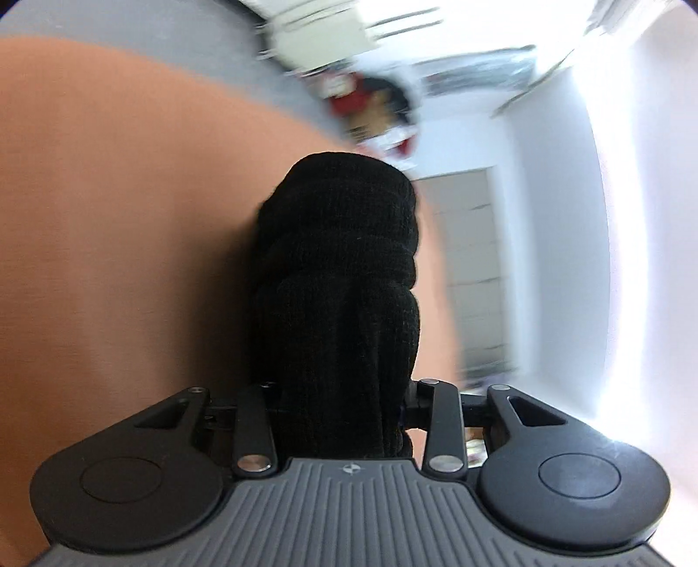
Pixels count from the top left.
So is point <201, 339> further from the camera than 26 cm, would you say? no
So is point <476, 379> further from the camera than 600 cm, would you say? no
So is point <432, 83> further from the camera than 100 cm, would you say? yes
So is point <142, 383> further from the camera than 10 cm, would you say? yes
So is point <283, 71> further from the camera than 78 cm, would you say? yes
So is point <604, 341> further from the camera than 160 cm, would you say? yes
